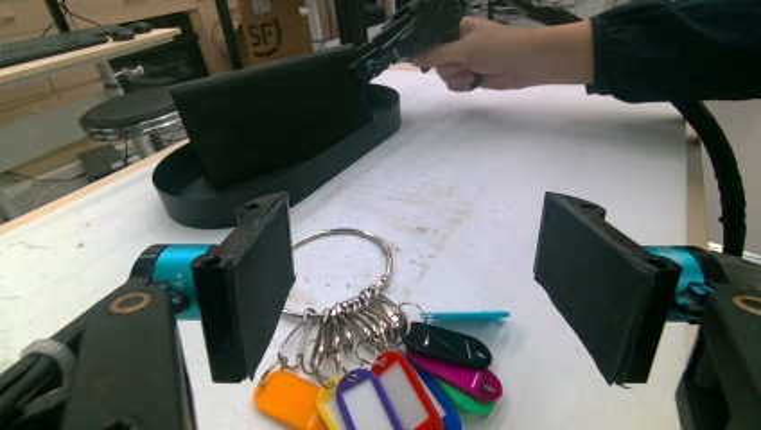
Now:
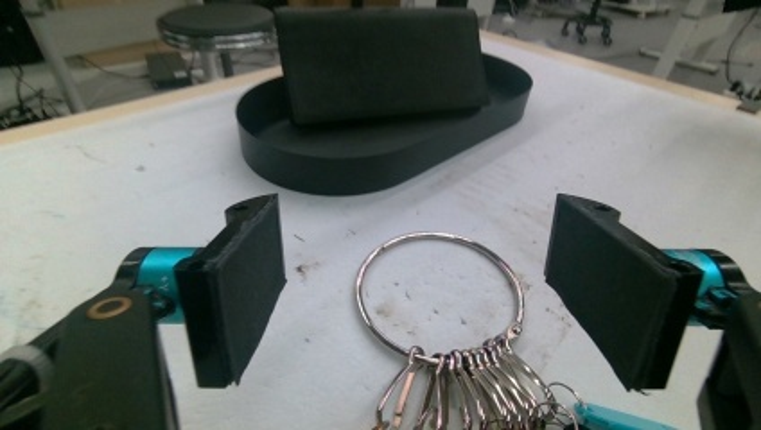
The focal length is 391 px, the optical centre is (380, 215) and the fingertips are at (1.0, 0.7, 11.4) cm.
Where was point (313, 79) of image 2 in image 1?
[215, 139]
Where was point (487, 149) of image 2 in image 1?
[370, 158]
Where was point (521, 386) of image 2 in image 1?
[382, 312]
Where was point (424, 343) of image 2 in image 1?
[318, 307]
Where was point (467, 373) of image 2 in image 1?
[344, 315]
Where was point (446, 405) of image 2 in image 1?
[329, 340]
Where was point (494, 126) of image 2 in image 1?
[376, 139]
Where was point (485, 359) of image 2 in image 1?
[358, 302]
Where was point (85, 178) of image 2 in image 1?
[32, 265]
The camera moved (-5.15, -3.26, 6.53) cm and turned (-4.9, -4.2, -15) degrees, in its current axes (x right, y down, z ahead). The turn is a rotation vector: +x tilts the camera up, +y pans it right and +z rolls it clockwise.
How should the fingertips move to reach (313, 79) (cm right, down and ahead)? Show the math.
In image 1: (215, 139)
Lens distortion: small
Without the rotation = (215, 139) rotated by (4.9, 4.2, 15) degrees = (273, 70)
Parallax in x = 273 − 313 = -40 px
Pixels from centre = 273 − 380 = -107 px
Depth = (focal length × move right − pixels from centre × move ahead) ÷ parallax = (391 × (-5.15) − (-107) × 6.53) ÷ (-40) = (-2013.65 − (-698.71)) ÷ (-40) = -1314.94 ÷ (-40) = 32.9 cm
Right of the camera = (x − centre x) × depth ÷ focal length = (313 − 380) × 32.9 ÷ 391 = -5.6 cm
Down from the camera = (y − centre y) × depth ÷ focal length = (79 − 215) × 32.9 ÷ 391 = -11.4 cm
From the fingertips = (right, down, depth) − fingertips = (-5.6, -11.4, 32.9) − (1.0, 0.7, 11.4) = (-6.6, -12.1, 21.5) cm
Between the fingers? no
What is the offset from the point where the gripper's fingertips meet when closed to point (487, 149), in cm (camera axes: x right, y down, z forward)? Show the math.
In image 1: (370, 158)
Lens distortion: small
Without the rotation = (370, 158) rotated by (4.9, 4.2, 15) degrees = (418, 127)
Parallax in x = 418 − 487 = -69 px
Pixels from centre = 418 − 380 = 38 px
Depth = (focal length × move right − pixels from centre × move ahead) ÷ parallax = (391 × (-5.15) − 38 × 6.53) ÷ (-69) = (-2013.65 − 248.14) ÷ (-69) = -2261.79 ÷ (-69) = 32.8 cm
Right of the camera = (x − centre x) × depth ÷ focal length = (487 − 380) × 32.8 ÷ 391 = 9.0 cm
Down from the camera = (y − centre y) × depth ÷ focal length = (149 − 215) × 32.8 ÷ 391 = -5.5 cm
From the fingertips = (right, down, depth) − fingertips = (9.0, -5.5, 32.8) − (1.0, 0.7, 11.4) = (8.0, -6.2, 21.4) cm
Between the fingers? no
